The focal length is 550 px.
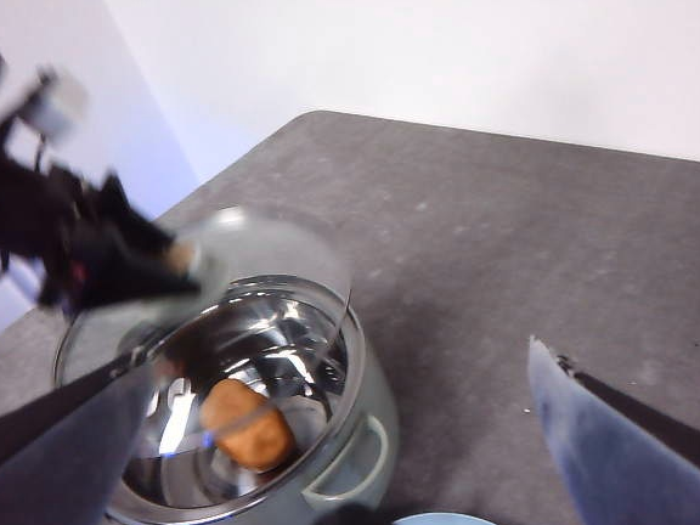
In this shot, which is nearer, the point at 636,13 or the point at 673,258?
the point at 673,258

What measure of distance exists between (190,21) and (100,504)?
4.221ft

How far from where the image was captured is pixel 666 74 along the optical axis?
0.666 metres

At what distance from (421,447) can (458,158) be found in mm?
496

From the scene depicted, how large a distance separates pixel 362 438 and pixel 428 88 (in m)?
0.681

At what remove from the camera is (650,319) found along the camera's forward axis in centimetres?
54.5

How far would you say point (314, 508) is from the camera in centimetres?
37.1

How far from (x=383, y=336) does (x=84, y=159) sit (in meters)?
1.112

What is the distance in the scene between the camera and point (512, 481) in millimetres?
462

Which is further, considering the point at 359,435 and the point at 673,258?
the point at 673,258

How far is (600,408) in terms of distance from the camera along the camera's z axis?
10.3cm

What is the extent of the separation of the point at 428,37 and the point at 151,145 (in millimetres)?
964

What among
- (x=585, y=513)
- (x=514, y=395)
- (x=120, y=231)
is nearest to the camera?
(x=585, y=513)

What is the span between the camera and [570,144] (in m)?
0.808

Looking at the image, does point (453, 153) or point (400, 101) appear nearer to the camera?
point (453, 153)

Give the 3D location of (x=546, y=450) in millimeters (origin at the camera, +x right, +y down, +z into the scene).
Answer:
(168, 161, 474)

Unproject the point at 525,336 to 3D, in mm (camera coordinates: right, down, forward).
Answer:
(181, 76, 569)

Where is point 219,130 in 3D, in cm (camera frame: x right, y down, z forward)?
(-34.7, -35.1, 145.1)

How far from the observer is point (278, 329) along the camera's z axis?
53.3 cm

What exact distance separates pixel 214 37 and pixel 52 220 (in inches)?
38.02

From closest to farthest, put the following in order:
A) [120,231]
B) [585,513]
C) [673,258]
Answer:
[585,513] < [120,231] < [673,258]

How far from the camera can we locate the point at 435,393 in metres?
0.544

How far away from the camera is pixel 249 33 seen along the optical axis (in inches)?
43.80
